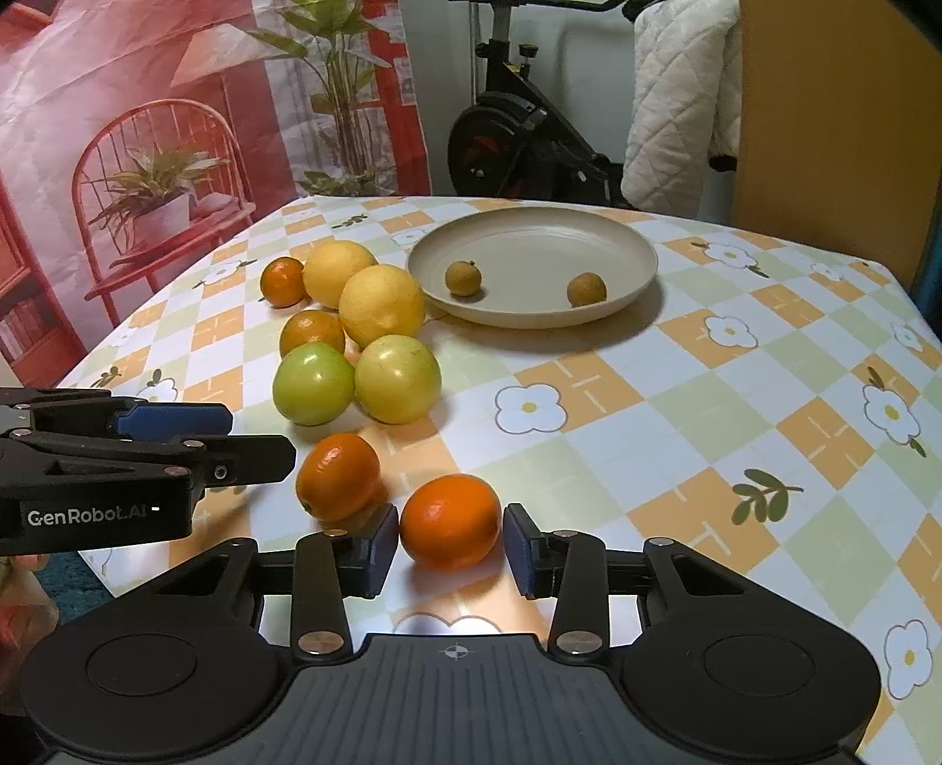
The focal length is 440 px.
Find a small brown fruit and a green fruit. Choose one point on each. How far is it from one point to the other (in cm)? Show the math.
Small brown fruit: at (463, 277), depth ≈ 30.7 cm
Green fruit: at (312, 389), depth ≈ 22.4 cm
Gap in the image plane ≈ 11.8 cm
Depth gap = 30.7 − 22.4 = 8.3 cm
Total distance = √(gap in the image plane² + depth gap²) = √(11.8² + 8.3²) = 14.4 cm
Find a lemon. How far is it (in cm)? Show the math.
Position in the image: (381, 301)
Edges: (338, 314), (422, 292)
Span in the image = √((422 − 338)² + (314 − 292)²) = 87 px
Physical span ≈ 5.4 cm
Depth = focal length × physical span / span in the image = 440 × 5.4 / 87 = 27.3 cm
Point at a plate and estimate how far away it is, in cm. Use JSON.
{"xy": [528, 253], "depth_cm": 35.6}
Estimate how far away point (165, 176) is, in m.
0.713
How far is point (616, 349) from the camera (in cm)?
26.3
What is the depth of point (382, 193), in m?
1.089
